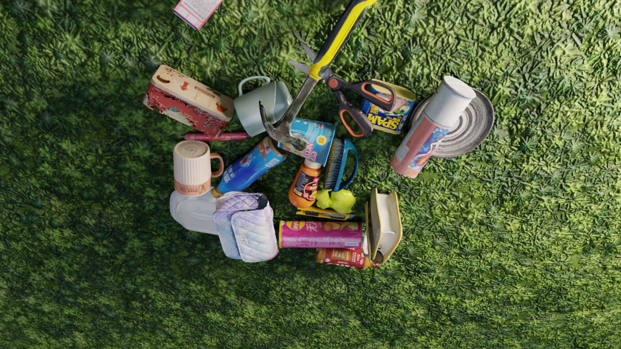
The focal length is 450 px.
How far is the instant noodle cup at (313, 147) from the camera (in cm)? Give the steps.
Edges: (277, 142), (326, 162)
Real size parallel to the image plane ≈ 11.3 cm
Apparent size = √((326 - 277)² + (162 - 142)²) = 53 px
Distance from the camera = focal length × real size / apparent size = 450 × 11.3 / 53 = 95.9 cm
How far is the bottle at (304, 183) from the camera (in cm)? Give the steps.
Edges: (313, 161), (297, 207)
Real size parallel to the image plane ≈ 11.5 cm
Apparent size = √((313 - 297)² + (207 - 161)²) = 49 px
Distance from the camera = focal length × real size / apparent size = 450 × 11.5 / 49 = 105.6 cm
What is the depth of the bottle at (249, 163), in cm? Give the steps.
Edges: (213, 196), (276, 146)
Real size parallel to the image plane ≈ 18.4 cm
Apparent size = √((276 - 213)² + (196 - 146)²) = 80 px
Distance from the camera = focal length × real size / apparent size = 450 × 18.4 / 80 = 103.5 cm
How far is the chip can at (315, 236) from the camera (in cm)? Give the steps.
Edges: (278, 234), (362, 234)
Real size parallel to the image plane ≈ 21.4 cm
Apparent size = 362 - 278 = 84 px
Distance from the camera = focal length × real size / apparent size = 450 × 21.4 / 84 = 114.6 cm
